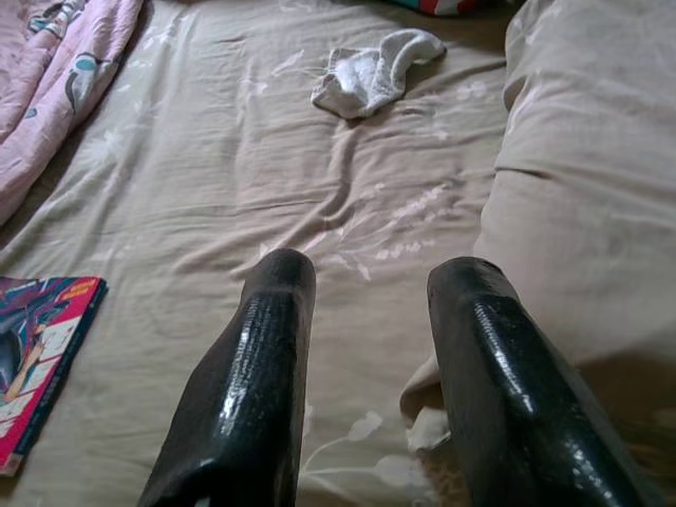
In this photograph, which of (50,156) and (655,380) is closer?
(655,380)

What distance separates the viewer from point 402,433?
0.339 meters

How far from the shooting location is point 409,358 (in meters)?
0.379

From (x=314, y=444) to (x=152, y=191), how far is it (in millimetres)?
409

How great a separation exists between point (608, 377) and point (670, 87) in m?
0.277

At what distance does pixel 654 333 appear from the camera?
243 mm

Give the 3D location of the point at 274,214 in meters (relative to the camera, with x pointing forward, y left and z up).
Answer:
(0.516, 0.081, 0.045)

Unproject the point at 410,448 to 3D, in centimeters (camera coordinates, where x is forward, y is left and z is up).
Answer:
(33.1, -5.5, -15.6)

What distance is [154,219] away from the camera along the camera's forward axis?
0.545 metres

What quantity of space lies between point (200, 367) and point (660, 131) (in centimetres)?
40.6

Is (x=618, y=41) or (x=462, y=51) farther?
(x=462, y=51)

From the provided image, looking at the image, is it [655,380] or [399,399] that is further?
[399,399]

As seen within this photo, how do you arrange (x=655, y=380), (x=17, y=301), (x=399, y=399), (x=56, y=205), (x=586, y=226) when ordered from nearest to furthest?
(x=655, y=380) → (x=586, y=226) → (x=399, y=399) → (x=17, y=301) → (x=56, y=205)

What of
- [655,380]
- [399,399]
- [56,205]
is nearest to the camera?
[655,380]

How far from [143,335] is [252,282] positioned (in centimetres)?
41.6

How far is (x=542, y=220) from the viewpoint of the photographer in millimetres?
309

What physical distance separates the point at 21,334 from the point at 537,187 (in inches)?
21.29

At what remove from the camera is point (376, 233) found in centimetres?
47.5

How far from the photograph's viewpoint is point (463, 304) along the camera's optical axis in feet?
0.254

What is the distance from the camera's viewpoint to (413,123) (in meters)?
0.574

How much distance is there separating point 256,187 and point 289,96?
18.9 centimetres

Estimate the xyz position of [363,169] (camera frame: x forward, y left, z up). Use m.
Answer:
(0.540, -0.030, 0.105)

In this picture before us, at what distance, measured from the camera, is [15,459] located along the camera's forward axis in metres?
0.374
